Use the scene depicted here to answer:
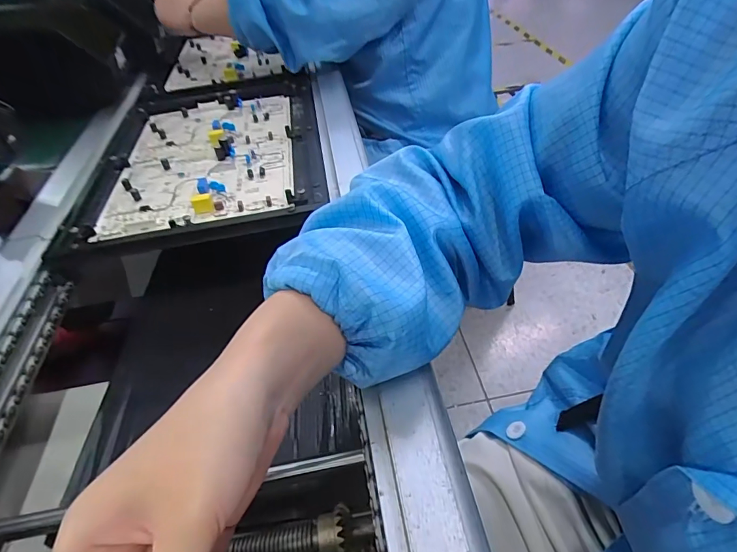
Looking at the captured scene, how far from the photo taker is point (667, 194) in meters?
0.179

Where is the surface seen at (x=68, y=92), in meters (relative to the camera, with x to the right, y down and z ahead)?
(-0.409, -0.251, 0.594)

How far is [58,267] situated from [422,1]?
54.0cm

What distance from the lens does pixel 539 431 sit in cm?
41.0

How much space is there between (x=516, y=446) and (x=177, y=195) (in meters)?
0.421

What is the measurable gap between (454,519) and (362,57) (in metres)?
0.621

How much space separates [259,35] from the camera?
1.926 ft

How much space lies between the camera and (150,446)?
170 mm

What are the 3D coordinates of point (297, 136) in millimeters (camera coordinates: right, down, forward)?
(-84, -167, 519)

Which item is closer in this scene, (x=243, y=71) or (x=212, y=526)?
(x=212, y=526)

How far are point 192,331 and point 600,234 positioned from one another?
1.302 ft

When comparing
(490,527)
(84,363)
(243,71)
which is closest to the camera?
(490,527)

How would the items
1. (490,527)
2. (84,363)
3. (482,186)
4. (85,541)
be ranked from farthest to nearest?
(84,363) → (490,527) → (482,186) → (85,541)

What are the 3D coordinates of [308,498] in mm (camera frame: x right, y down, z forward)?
(-45, 165, 327)

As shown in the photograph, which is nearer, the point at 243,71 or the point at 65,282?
the point at 65,282

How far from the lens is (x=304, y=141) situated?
0.512 m

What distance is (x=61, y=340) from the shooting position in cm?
77.0

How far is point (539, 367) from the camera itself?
3.582ft

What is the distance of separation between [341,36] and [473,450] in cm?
54.3

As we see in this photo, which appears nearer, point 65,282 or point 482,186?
point 482,186

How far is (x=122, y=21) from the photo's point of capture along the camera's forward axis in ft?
2.227

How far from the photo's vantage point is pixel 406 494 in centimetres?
22.3

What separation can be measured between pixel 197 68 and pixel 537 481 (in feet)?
2.512
